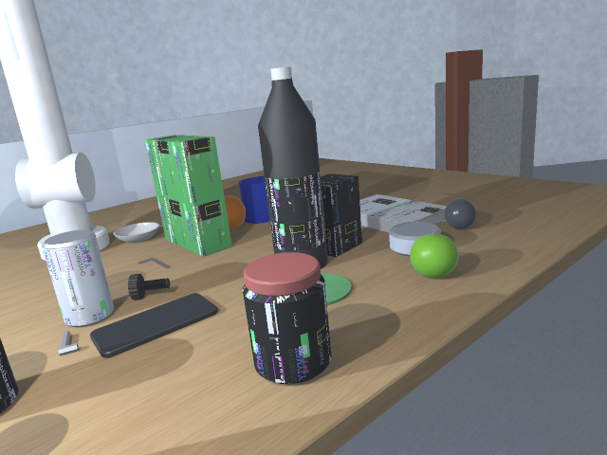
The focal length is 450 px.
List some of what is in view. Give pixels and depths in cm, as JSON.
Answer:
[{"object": "box", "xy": [190, 192], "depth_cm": 79.8}, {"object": "can", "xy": [79, 277], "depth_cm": 59.5}, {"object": "phone", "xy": [151, 324], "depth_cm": 58.8}, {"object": "bolt", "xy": [141, 285], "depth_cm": 67.7}]

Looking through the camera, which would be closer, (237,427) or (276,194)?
(237,427)

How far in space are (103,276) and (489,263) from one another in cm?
56.5

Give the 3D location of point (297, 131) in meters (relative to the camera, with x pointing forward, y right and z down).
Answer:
(0.648, -0.009, -0.139)

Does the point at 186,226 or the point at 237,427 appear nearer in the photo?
the point at 237,427

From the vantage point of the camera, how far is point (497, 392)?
4.190 ft

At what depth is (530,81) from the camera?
2406 mm

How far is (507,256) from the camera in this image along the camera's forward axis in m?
0.701

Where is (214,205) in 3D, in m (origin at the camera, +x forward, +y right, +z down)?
(0.828, -0.163, -0.041)

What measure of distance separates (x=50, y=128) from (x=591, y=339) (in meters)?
1.640

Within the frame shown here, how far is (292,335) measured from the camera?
1.422 ft

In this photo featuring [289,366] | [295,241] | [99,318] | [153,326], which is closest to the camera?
[289,366]

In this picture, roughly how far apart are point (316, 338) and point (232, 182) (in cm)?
106.7

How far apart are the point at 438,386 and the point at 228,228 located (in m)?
0.857

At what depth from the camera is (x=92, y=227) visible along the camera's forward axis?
3.194 feet

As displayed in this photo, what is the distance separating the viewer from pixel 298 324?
43.2 cm

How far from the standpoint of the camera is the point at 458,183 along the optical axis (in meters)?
1.158

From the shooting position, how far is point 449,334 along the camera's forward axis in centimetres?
51.5
